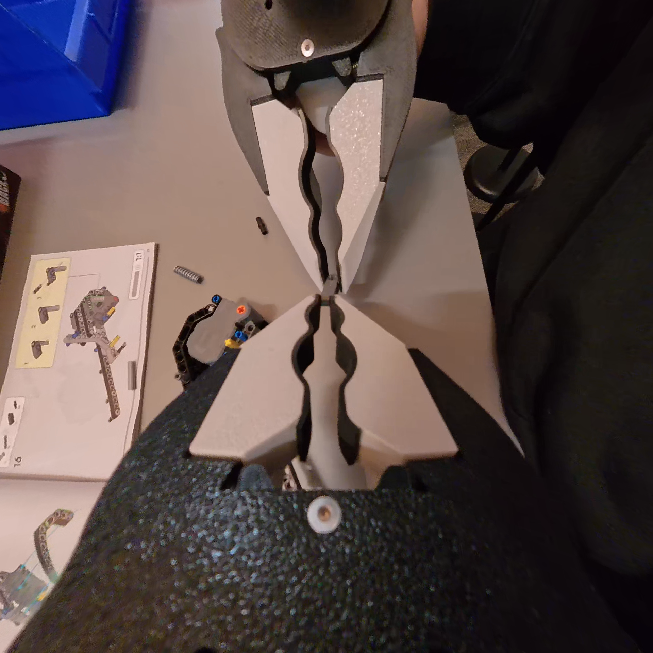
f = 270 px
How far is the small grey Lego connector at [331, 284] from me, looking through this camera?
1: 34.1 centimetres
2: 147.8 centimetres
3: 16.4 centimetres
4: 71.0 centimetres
3
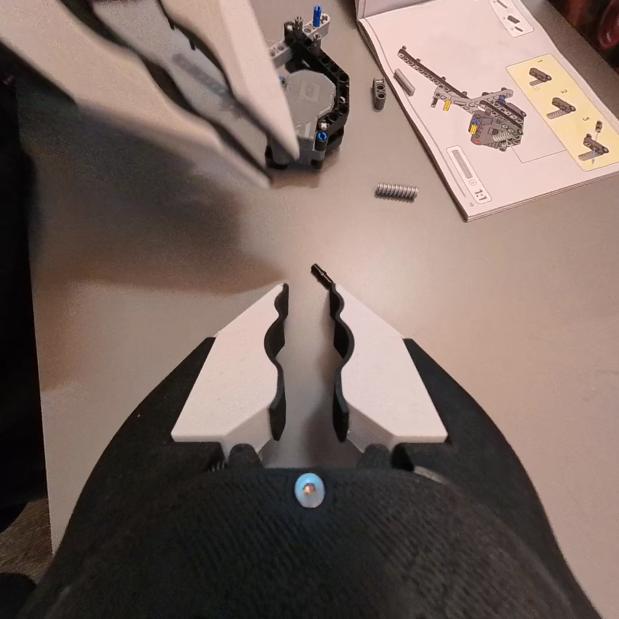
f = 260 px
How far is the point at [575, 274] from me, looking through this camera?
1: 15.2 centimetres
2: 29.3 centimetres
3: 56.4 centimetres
1
